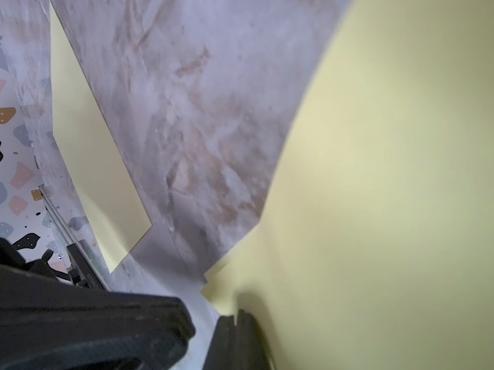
(1) Estimate the left/right move needed to align the gripper with the yellow sheet located at (112, 205). Measure in cm. Positive means left.
Solution: 8.7
(2) Ignoring left-right and up-down, how far ahead of the fingers along the approach axis is the yellow sheet located at (112, 205) (cm)?
Solution: 9.1
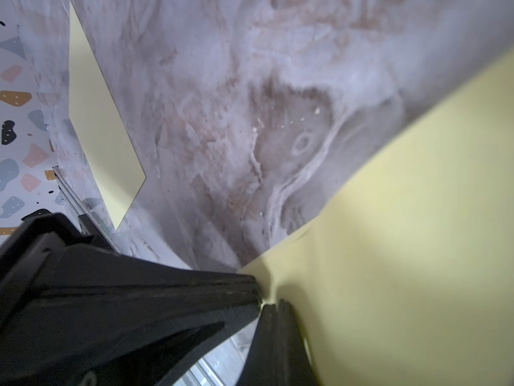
(3) Estimate the left/right move needed to align the gripper with the yellow paper located at (119, 174). Measure in cm. Count left as positive.
Solution: 14.7
(4) Ignoring left-right and up-down, how far ahead of the fingers along the approach axis is the yellow paper located at (119, 174) (cm)?
Solution: 11.8
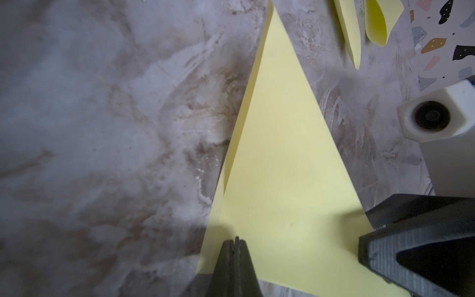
(5) Estimate the left/right move needed to align the gripper with the yellow paper located at (286, 202). Measure in cm. Count left as positive.
Solution: -3.4
(6) Ignoring left-right and up-down, how far ahead of the fingers along the approach axis is the yellow paper located at (286, 202) (cm)?
Solution: 2.2
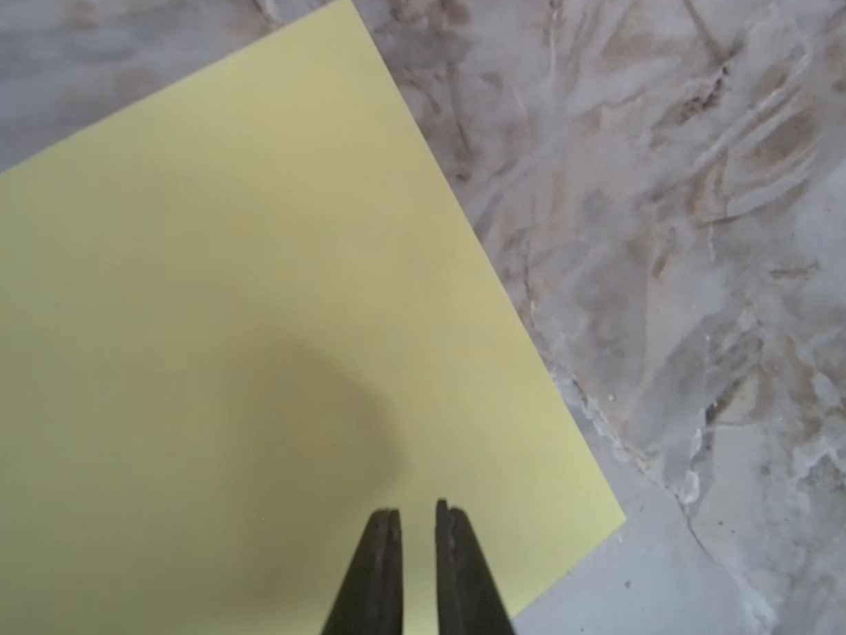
(7) Estimate the left/right move needed to align the gripper with the yellow paper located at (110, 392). Measure in cm. Positive means left.
Solution: 6.6
(8) Ignoring left-right and up-down, how far ahead of the fingers along the approach axis is the yellow paper (cm)?
Solution: 1.4
